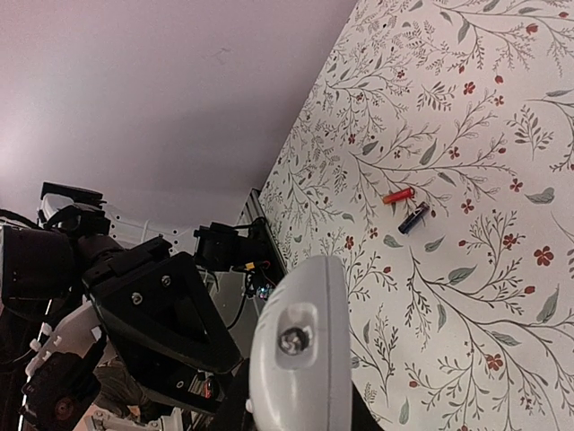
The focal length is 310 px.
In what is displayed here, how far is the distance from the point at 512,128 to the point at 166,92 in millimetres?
631

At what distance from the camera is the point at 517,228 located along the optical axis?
0.210 m

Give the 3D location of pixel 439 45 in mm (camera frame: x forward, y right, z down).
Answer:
(326, 198, -221)

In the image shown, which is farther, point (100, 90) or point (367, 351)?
point (100, 90)

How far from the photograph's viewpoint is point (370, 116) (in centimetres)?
42.8

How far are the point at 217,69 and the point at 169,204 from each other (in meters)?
0.354

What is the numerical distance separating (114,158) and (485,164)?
0.720 meters

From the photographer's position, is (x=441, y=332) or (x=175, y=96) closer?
(x=441, y=332)

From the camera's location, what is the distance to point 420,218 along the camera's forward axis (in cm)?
31.2

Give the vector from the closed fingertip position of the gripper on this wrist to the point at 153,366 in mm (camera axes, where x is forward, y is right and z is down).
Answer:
(78, -90, 47)

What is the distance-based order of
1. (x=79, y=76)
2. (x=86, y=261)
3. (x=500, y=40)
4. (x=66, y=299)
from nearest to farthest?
1. (x=66, y=299)
2. (x=86, y=261)
3. (x=500, y=40)
4. (x=79, y=76)

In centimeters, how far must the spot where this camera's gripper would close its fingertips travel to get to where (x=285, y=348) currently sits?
5.2

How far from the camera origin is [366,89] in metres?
0.454

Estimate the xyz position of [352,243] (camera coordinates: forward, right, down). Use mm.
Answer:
(402, 86, 39)

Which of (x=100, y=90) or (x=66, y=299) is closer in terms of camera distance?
(x=66, y=299)

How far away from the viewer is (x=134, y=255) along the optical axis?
0.176 meters

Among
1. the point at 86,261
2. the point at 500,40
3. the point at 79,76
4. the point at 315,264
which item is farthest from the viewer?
the point at 79,76

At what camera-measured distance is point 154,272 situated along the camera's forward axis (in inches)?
6.33

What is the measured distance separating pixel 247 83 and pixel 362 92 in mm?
290

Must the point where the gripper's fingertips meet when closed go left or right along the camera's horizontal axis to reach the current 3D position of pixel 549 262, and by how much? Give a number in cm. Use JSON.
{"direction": "right", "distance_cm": 20.5}

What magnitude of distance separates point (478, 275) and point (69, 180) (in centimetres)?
82.6

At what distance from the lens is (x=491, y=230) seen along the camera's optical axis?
9.21 inches

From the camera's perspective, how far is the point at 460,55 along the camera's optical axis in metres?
0.294

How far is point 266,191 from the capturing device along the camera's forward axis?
0.703m

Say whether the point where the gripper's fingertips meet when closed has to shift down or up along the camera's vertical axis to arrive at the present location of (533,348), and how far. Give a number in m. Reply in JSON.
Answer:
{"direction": "down", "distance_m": 0.052}

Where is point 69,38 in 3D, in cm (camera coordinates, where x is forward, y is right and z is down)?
(45.7, -46.2, -37.2)

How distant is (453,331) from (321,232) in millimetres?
266
